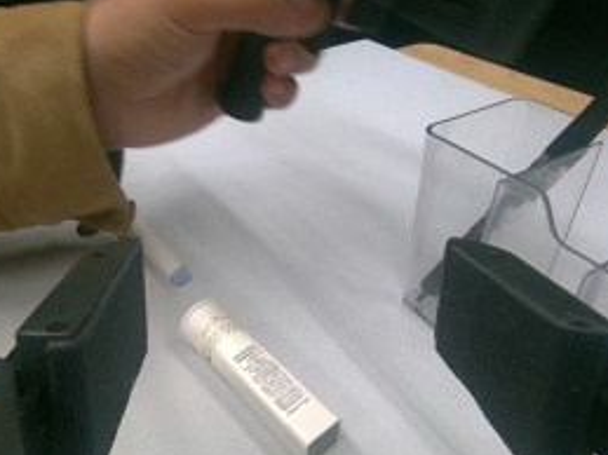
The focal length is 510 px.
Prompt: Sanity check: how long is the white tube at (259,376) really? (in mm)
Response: 89mm

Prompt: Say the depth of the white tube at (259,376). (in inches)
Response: 8.7in

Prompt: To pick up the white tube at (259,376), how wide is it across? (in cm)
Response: 2.2cm

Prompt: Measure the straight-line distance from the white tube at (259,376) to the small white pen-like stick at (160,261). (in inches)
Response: 4.4in

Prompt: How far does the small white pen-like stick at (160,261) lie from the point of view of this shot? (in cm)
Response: 30.5cm

